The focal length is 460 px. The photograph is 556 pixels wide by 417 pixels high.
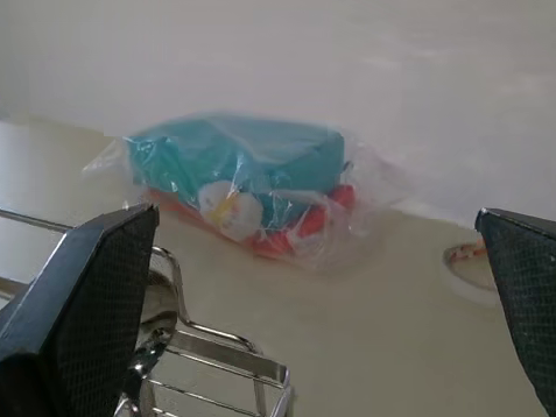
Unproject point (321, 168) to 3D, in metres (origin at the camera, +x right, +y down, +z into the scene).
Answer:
(0.051, -0.048, 0.556)

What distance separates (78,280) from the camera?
6.4 cm

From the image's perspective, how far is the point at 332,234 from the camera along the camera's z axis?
1.620ft

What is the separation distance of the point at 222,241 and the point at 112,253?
1.356 feet

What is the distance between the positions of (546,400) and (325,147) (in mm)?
502

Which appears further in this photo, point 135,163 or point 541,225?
point 135,163

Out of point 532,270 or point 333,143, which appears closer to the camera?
point 532,270

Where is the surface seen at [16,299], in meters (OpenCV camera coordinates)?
(-0.036, 0.013, 0.061)

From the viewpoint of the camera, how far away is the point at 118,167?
592 mm

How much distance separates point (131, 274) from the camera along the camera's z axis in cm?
8.3

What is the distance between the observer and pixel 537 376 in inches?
3.27

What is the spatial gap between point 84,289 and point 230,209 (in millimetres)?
398

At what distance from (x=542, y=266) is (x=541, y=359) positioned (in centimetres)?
1.6

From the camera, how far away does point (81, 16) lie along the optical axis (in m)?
0.822

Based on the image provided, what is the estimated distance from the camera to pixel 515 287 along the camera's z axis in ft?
0.294

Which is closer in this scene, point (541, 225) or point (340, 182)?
point (541, 225)

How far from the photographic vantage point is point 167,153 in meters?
0.532

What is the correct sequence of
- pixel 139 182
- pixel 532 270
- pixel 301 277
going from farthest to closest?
1. pixel 139 182
2. pixel 301 277
3. pixel 532 270

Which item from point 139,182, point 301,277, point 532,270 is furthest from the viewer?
point 139,182

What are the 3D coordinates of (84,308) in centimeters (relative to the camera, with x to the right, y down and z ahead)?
(-2.7, 1.4, 6.4)

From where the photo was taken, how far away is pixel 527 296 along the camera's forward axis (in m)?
0.086

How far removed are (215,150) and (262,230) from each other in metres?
0.109
